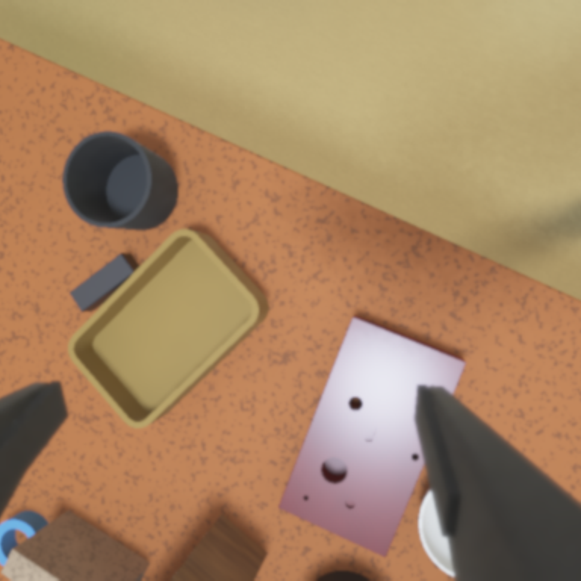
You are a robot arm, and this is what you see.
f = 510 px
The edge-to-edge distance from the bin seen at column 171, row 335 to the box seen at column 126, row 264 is 6 millimeters.
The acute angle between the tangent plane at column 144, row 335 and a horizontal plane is 0 deg.
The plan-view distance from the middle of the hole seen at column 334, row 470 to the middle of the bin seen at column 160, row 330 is 188 millimeters.
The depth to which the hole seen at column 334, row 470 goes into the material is 21 millimeters.
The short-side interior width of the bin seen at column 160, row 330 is 92 millimeters.
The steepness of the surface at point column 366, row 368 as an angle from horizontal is 0 deg.
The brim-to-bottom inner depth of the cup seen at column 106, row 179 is 53 millimeters.
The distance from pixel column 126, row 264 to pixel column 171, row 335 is 75 millimeters.
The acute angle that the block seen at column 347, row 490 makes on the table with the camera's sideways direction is 69 deg.
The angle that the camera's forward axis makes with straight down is 13 deg.
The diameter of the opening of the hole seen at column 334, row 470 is 22 millimeters.
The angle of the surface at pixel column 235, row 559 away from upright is 0 deg.
